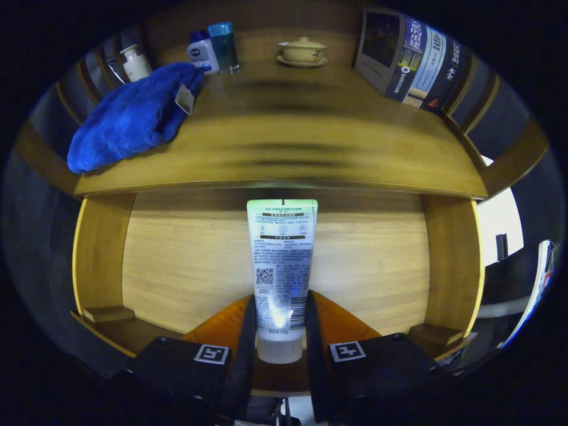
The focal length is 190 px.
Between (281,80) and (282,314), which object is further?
(281,80)

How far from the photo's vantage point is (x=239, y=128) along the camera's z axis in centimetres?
16.3

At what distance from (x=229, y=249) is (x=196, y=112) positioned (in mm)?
209

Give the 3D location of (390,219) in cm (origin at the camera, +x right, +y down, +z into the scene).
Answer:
(16.3, 0.9, 26.7)

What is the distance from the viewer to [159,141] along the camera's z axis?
137mm

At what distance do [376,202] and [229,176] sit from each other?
0.739 feet

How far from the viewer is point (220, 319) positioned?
3.63 inches

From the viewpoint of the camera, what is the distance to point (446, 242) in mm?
204

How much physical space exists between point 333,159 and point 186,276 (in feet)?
0.84

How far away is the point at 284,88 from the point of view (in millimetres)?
197

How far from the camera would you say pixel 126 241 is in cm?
25.9

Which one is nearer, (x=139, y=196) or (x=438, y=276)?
(x=438, y=276)

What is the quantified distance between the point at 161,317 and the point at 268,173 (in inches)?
11.75

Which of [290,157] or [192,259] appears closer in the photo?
[290,157]

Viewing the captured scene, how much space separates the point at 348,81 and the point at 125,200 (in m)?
0.43

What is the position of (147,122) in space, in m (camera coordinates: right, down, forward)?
(-0.116, -0.091, 0.117)

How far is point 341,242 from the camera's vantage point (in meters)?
0.26

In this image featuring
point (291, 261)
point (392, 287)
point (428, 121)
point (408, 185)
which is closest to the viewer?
point (291, 261)

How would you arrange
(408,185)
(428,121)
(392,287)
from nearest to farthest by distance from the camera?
(408,185)
(428,121)
(392,287)

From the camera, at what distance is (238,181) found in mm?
142

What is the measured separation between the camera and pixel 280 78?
0.21 m

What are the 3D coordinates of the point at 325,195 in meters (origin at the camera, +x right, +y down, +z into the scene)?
(0.059, -0.029, 0.276)

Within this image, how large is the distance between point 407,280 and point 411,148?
0.22 meters
